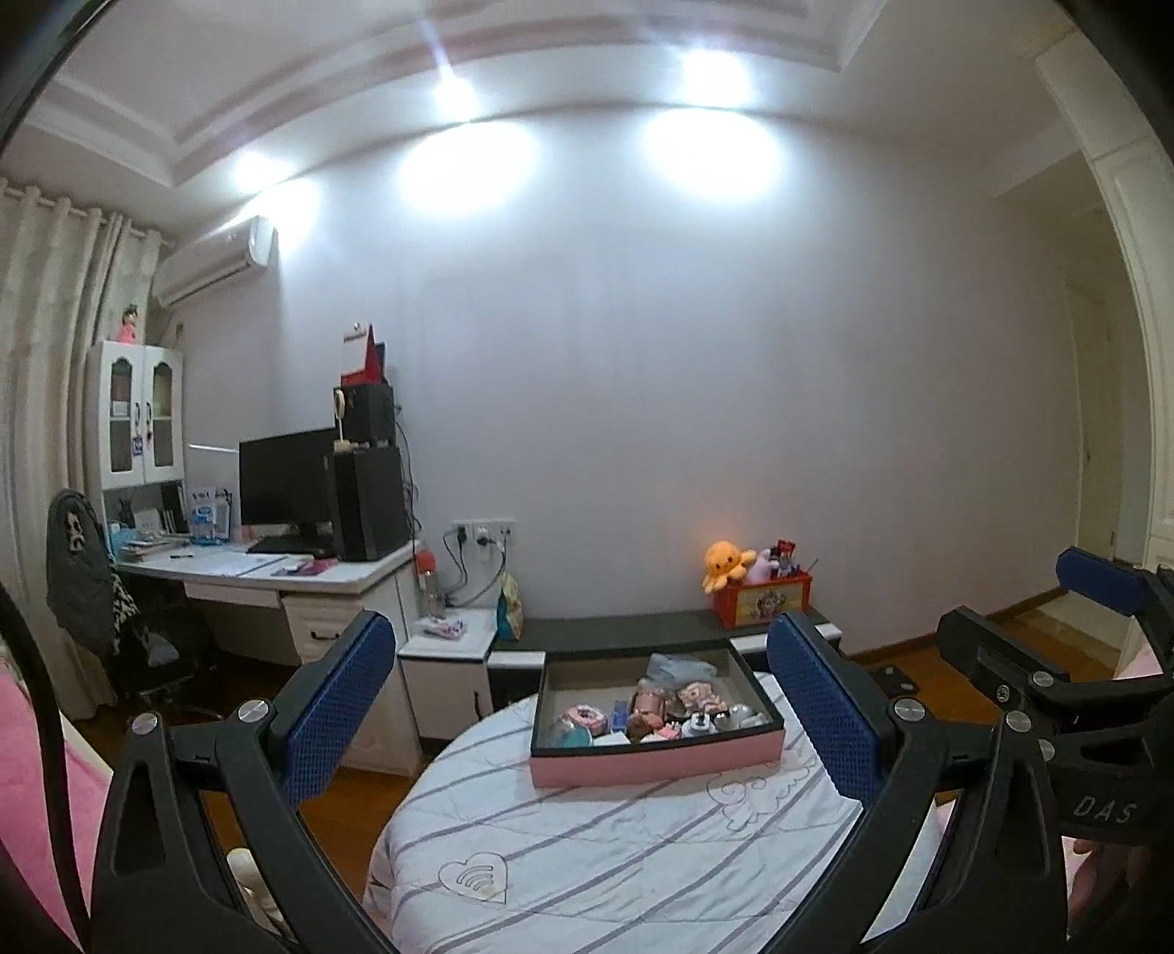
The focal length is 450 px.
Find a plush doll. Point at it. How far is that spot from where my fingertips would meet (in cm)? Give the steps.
Where the fingertips would meet: pixel (575, 601), depth ≈ 13.1 cm
Plush doll: pixel (727, 564), depth ≈ 142.6 cm
Forward = object depth - fingertip depth = 142.6 - 13.1 = 129.5 cm
Right of the fingertips ≈ 50.2 cm
Down from the fingertips ≈ 23.4 cm
Straight-line distance = sqrt(forward^2 + right^2 + down^2) = sqrt(129.5^2 + 50.2^2 + 23.4^2) = 140.8 cm
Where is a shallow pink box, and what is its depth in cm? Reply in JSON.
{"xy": [601, 677], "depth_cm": 61.2}
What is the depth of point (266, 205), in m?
1.553
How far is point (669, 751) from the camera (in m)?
0.394
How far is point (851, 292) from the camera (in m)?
1.488
